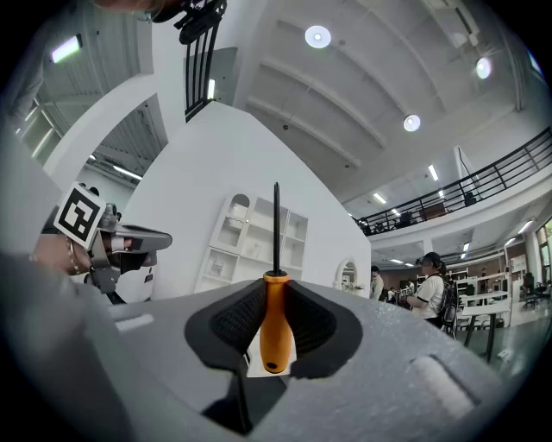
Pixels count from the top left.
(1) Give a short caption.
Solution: Gripper holding a screwdriver
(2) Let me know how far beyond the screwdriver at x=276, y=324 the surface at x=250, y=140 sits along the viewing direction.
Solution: Approx. 169 centimeters.
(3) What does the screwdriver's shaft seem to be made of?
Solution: Dark metal
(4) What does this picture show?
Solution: A fisheye view from a gripper holding an orange-handled screwdriver upright in a large white indoor space, with shelves, a balcony and people in the background.
